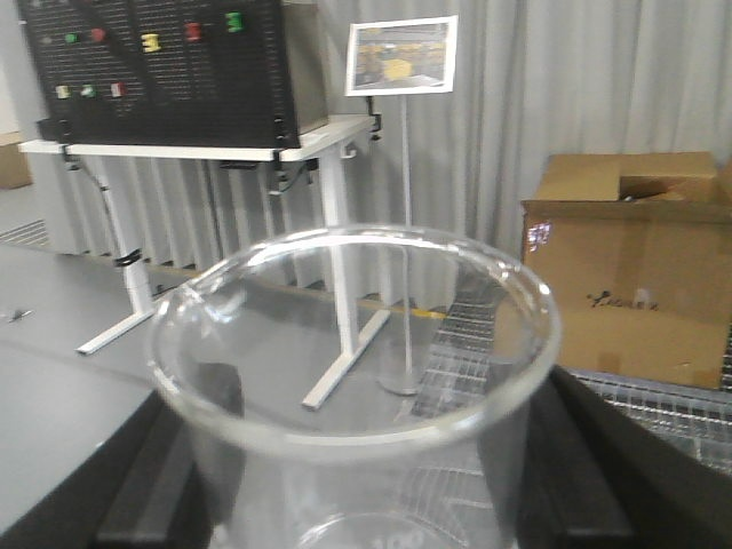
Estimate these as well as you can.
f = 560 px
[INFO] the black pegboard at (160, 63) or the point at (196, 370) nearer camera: point at (196, 370)
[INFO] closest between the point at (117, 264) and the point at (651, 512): point at (651, 512)
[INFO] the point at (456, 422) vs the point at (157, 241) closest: point at (456, 422)
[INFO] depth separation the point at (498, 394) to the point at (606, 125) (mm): 1835
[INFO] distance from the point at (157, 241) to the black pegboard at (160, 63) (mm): 1527
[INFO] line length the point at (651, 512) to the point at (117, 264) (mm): 2618
